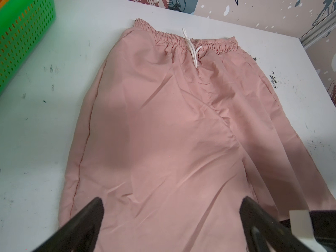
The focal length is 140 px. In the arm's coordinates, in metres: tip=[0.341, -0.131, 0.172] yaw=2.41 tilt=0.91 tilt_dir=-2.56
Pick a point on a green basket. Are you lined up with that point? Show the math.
Green basket: at (3, 54)
Spot straight below the gripper: (139, 195)
Offset right in the image ~ -0.203 m
Offset up in the image ~ 0.166 m
Image right, in the arm's axes = (cos(yaw), sin(yaw)) = (cos(2.41), sin(2.41)) = (-0.744, 0.668)
Image up, in the arm's axes = (-sin(yaw), cos(yaw)) = (-0.668, -0.744)
Move = offset right * image right + offset up * image up = -0.203 * (-0.744, 0.668) + 0.166 * (-0.668, -0.744) = (0.040, -0.259) m
Goal = tip + move = (0.341, -0.131) + (0.040, -0.259) = (0.381, -0.390) m
Distance to move = sqrt(0.040**2 + (-0.259)**2) = 0.262 m
Lined up (within 0.02 m)? 0.262 >= 0.02, so no
